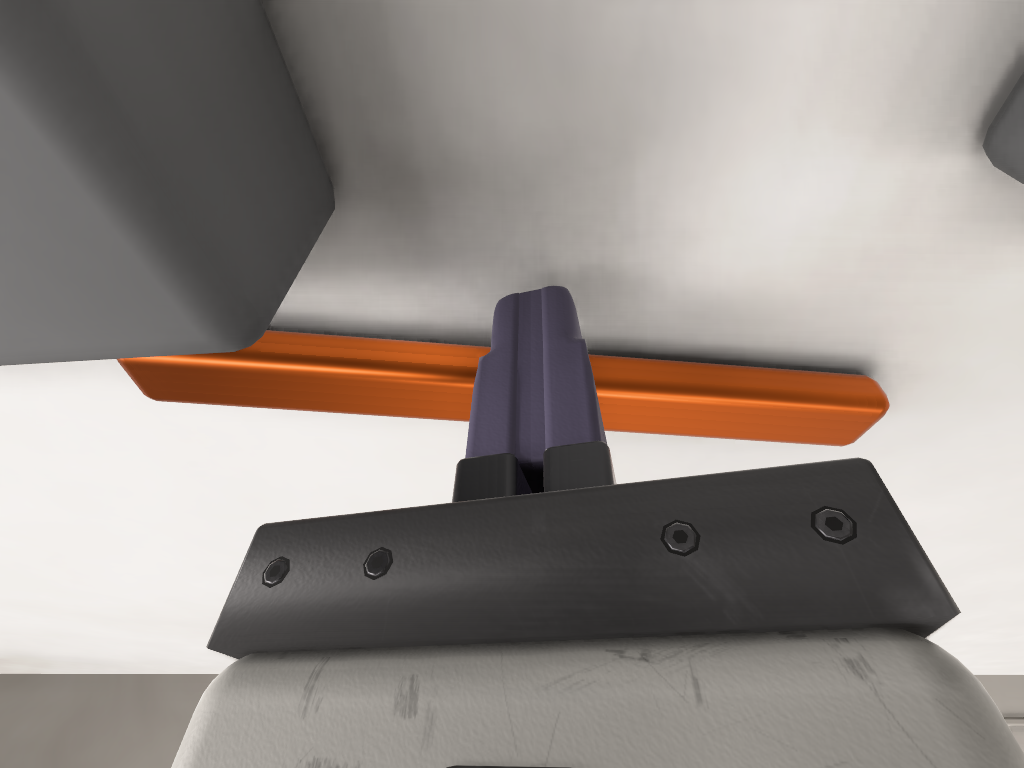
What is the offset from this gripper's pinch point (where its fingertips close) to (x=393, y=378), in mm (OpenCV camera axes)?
(-48, 10, 17)

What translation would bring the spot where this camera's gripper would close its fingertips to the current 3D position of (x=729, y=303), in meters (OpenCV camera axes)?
(0.059, -0.014, 0.014)

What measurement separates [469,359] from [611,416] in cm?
5.3

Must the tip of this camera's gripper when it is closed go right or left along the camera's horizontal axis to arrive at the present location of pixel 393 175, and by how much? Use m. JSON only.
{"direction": "left", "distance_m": 0.040}

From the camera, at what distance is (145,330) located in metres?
0.08

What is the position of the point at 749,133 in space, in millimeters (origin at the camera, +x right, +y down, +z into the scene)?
(56, -59, 108)

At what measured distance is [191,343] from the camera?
0.08 m

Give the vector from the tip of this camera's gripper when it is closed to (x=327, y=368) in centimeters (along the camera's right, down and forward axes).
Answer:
(-6.9, 0.7, 1.5)

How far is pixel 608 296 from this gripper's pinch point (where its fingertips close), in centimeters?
2.9

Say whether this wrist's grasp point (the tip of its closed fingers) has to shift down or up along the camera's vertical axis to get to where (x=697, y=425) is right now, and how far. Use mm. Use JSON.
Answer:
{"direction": "down", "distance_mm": 27}

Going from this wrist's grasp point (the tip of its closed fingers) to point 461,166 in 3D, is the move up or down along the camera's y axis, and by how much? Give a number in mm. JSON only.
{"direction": "up", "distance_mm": 43}

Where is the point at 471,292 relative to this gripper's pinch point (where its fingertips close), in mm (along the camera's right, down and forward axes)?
(-22, -17, 12)

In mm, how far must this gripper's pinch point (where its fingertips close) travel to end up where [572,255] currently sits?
27

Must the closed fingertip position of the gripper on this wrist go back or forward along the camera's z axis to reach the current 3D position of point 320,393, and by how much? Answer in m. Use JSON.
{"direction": "forward", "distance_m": 0.022}

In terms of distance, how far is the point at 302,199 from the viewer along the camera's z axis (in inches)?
3.83

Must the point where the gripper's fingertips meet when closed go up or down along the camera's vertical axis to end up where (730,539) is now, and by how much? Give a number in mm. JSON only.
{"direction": "down", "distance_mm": 31}

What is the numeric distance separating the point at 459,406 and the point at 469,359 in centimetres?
1.7

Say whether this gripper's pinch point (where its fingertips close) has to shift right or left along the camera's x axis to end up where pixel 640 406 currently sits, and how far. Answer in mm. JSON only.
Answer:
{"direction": "right", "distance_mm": 34}

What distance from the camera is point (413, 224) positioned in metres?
0.13

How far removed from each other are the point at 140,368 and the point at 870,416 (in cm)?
24.2
